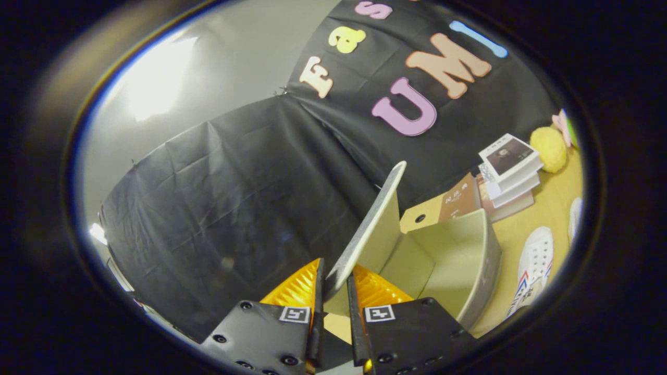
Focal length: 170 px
How far apart are the spot at pixel column 198, row 215 and the spot at pixel column 322, row 144 in real space, point to point?
about 92.4 cm
What's the depth to the spot at pixel column 198, row 215?
about 65.3 cm
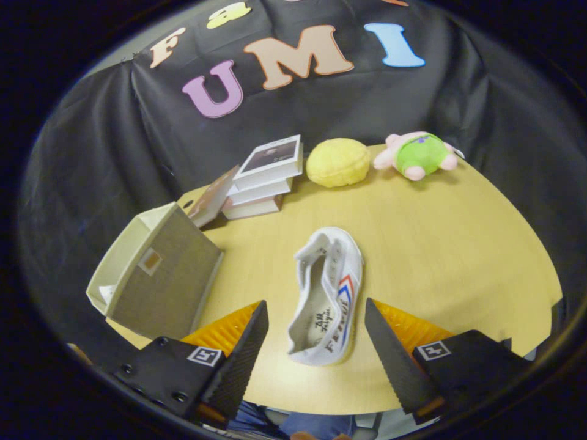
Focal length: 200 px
How far apart are the table @ column 459, row 245 and the storage box @ column 156, row 278 in real space, point to point?
about 50.1 cm
What's the depth to the table @ column 459, row 245?
about 24.1 cm
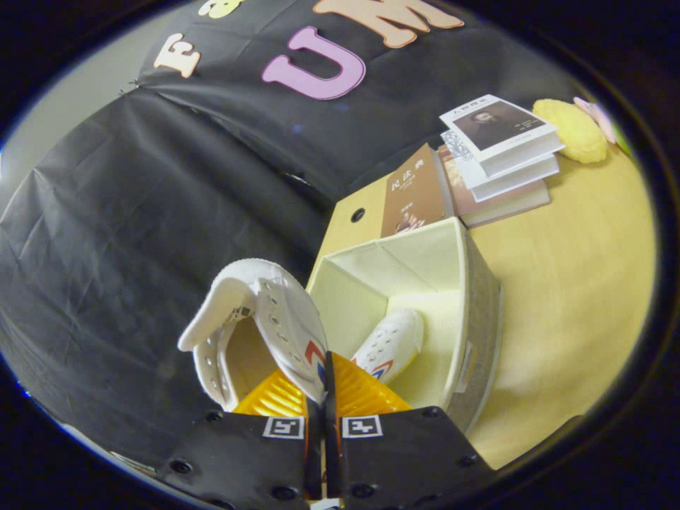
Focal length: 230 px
How far apart are the matching white shoe @ column 390, row 343 and the open cream fabric storage box @ column 473, row 284 in real space, point to point?
about 16.2 cm
What's the depth to the open cream fabric storage box @ column 473, row 284?
about 15.6 cm
